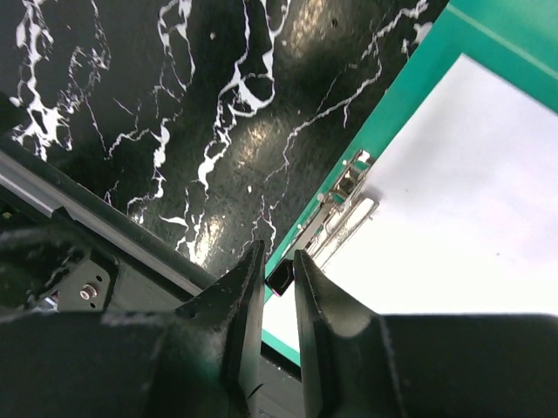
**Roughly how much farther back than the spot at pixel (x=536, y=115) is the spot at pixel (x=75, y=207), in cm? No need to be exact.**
14

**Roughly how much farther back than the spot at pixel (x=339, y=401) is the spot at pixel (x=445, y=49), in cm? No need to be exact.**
9

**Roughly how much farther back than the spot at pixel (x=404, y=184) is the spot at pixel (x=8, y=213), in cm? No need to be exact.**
10

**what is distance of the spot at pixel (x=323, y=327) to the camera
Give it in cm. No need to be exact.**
6

